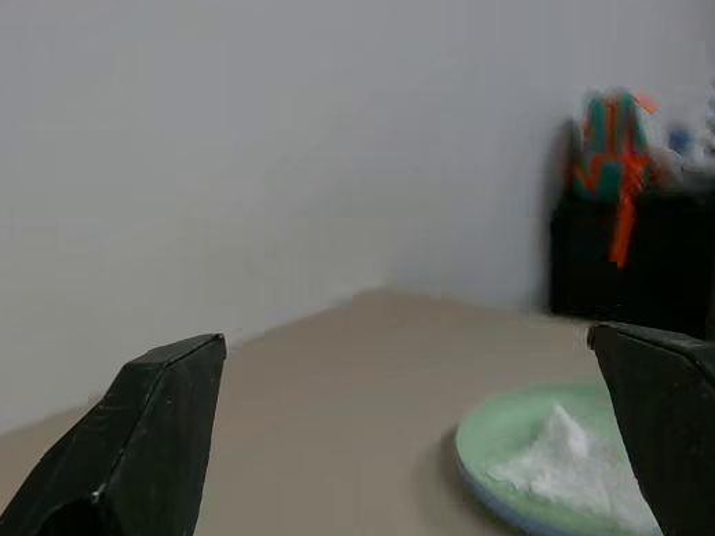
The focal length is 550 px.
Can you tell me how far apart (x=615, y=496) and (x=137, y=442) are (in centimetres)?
34.7

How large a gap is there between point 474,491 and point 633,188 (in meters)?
0.963

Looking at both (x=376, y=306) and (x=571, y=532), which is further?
(x=376, y=306)

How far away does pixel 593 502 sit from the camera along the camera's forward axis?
32.8cm

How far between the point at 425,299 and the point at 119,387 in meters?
0.722

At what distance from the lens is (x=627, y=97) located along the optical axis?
3.687 feet

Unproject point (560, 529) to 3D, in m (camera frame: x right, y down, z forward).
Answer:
(0.118, 0.152, 0.308)

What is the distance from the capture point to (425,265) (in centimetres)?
89.2

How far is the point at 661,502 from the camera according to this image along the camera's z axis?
0.265 feet

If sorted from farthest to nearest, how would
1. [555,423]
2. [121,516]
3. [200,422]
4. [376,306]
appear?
[376,306] → [555,423] → [200,422] → [121,516]

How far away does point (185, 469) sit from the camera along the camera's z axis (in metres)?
0.079

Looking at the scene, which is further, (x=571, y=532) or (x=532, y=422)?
(x=532, y=422)

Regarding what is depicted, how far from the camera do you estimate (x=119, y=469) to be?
6.1cm

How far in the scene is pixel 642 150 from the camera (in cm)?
112.7

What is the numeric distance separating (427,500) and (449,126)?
659 mm

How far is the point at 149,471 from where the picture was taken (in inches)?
2.64

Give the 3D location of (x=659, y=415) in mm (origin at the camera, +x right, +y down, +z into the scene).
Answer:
(46, 22, 81)

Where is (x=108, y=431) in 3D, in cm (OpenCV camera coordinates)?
(-3.1, 2.0, 6.5)

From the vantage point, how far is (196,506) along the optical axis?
0.274ft

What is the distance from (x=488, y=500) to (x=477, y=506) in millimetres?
18

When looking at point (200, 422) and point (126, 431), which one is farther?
point (200, 422)

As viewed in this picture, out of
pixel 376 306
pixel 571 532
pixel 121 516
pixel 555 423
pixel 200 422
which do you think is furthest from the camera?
pixel 376 306

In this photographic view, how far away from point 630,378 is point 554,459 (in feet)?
1.023
